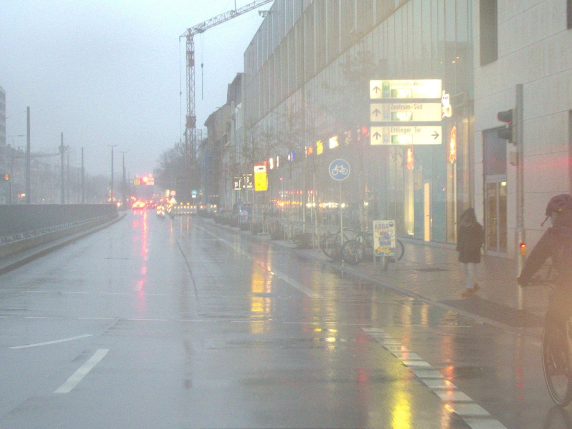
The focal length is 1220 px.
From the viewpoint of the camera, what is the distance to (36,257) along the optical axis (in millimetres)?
31554

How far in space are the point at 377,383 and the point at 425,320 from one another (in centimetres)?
3452

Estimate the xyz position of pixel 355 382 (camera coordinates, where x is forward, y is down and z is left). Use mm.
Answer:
(34628, 4706, -1977)

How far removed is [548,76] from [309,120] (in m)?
5.92

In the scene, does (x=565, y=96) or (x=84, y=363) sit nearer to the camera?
(x=84, y=363)

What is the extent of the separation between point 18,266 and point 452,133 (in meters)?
10.8

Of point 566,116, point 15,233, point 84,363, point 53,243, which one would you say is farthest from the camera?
point 53,243

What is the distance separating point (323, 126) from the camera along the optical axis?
30.1 metres

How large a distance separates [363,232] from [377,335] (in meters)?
2.52

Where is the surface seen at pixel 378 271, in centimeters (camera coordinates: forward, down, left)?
(3009, 140, -227)

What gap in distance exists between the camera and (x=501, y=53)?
29.6 m

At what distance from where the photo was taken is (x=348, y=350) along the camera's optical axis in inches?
1369

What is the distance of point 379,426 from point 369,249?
18.2 feet

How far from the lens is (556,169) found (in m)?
29.3

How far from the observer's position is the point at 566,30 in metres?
28.6

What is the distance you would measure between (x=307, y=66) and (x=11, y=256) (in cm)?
865

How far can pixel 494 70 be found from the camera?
1370 inches

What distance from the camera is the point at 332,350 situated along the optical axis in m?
34.8

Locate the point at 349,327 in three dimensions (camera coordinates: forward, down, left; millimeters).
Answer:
(34883, 3189, -1801)

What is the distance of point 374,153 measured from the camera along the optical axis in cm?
3460

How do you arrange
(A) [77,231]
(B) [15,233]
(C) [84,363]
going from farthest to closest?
(A) [77,231] → (B) [15,233] → (C) [84,363]

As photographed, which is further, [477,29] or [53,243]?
[53,243]
